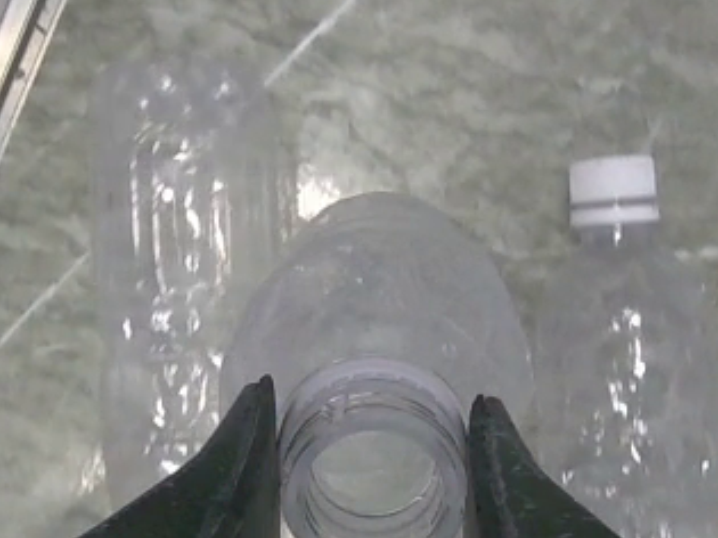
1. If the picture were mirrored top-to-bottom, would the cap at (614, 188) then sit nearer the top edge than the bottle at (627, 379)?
no
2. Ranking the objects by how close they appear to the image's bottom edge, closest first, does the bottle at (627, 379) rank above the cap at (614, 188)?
yes
